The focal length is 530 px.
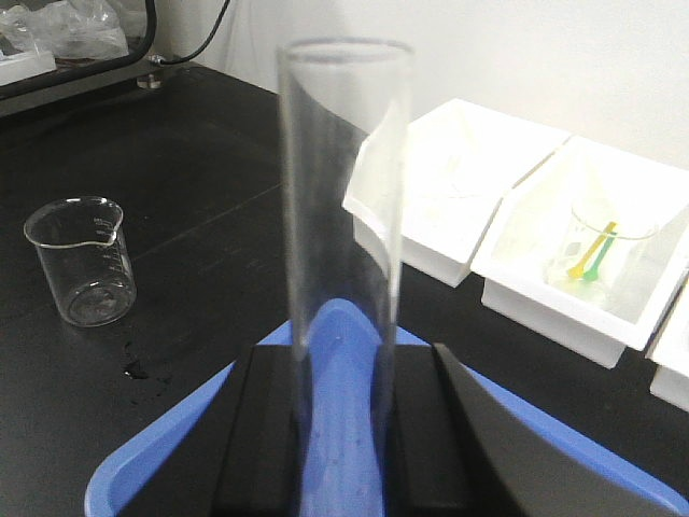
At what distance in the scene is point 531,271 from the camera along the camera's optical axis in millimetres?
591

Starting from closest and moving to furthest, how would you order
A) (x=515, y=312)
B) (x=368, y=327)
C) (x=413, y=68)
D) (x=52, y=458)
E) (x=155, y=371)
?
1. (x=368, y=327)
2. (x=52, y=458)
3. (x=155, y=371)
4. (x=515, y=312)
5. (x=413, y=68)

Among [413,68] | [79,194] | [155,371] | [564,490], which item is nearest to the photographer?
[564,490]

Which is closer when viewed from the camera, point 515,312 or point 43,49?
point 515,312

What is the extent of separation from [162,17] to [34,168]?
1.583ft

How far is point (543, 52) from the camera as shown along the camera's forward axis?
665 millimetres

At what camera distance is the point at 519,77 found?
696 mm

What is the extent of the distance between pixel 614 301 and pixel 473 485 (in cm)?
52.5

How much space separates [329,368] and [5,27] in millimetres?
856

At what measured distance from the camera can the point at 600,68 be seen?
63.3cm

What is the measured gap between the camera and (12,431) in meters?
0.404

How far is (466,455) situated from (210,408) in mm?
43

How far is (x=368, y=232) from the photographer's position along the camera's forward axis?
9.2cm

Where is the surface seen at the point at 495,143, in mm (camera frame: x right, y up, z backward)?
(188, 127, -685)

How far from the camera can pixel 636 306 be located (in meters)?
0.461

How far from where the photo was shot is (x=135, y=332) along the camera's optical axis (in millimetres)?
492

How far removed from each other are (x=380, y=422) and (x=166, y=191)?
2.126 ft

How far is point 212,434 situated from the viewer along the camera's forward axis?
0.277 feet

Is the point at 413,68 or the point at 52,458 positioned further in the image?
the point at 413,68

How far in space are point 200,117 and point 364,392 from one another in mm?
846

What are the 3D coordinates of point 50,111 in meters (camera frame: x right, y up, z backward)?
(-0.477, 0.212, -0.861)

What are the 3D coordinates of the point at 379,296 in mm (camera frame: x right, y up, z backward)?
(6, -10, -96)

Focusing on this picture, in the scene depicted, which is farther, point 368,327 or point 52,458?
point 52,458
